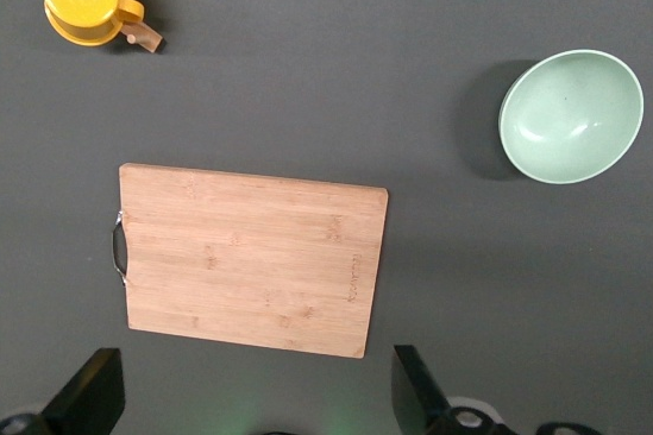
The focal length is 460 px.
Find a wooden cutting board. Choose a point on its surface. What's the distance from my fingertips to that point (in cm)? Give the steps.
Where the fingertips would meet: at (258, 376), depth ≈ 16.4 cm
Wooden cutting board: at (243, 259), depth ≈ 59.5 cm
Ahead = object depth - fingertip depth = 59.5 - 16.4 = 43.1 cm
Right of the fingertips ≈ -4.7 cm
Down from the fingertips ≈ 1.2 cm
Straight-line distance = √(ahead² + right² + down²) = √(43.1² + (-4.7)² + 1.2²) = 43.4 cm
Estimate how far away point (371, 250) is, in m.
0.571
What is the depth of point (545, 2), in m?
0.477
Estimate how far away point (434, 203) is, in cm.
55.7
